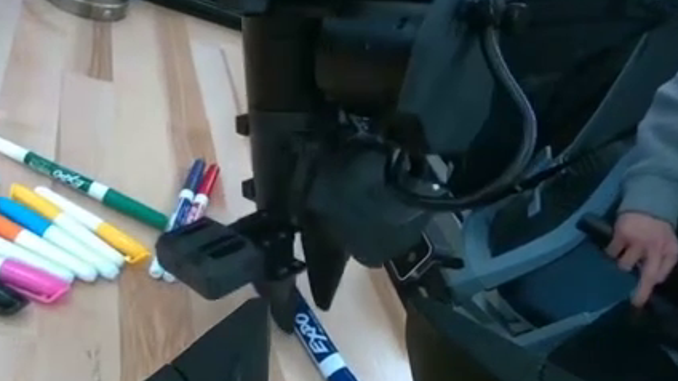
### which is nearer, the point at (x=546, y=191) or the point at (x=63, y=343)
The point at (x=63, y=343), I think.

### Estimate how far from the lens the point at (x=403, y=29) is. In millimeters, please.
222mm.

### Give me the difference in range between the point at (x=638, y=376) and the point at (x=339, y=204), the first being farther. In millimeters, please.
Looks like 450mm.

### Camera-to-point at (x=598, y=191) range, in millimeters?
The point at (x=598, y=191) sits about 987mm away.

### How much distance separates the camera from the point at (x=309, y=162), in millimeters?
Estimated at 275mm.

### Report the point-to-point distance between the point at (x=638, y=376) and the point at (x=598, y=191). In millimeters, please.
About 371mm apart.

